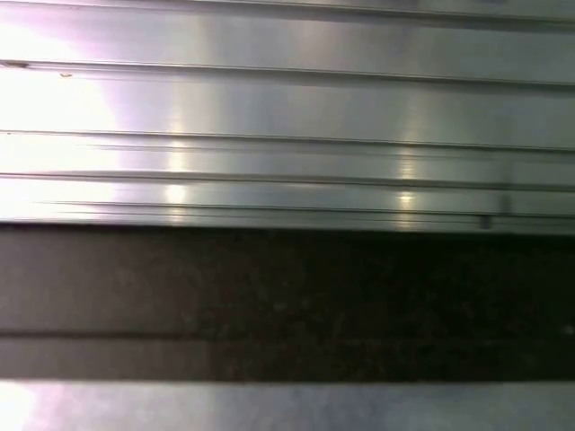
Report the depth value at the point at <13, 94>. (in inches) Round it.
8 inches.
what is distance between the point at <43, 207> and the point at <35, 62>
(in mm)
84 millimetres.
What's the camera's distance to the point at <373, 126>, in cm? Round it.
21 centimetres.
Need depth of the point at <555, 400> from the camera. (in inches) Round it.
8 inches.
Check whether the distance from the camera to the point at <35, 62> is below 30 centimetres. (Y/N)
Y.
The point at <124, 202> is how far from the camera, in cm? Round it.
21 centimetres.
